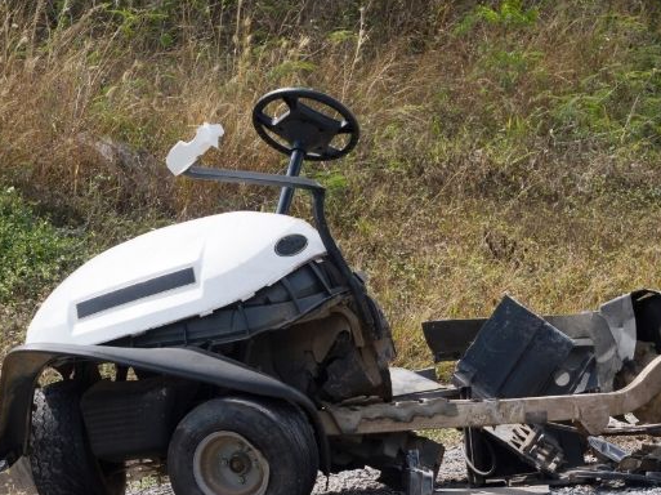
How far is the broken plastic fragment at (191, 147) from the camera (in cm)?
1228.9
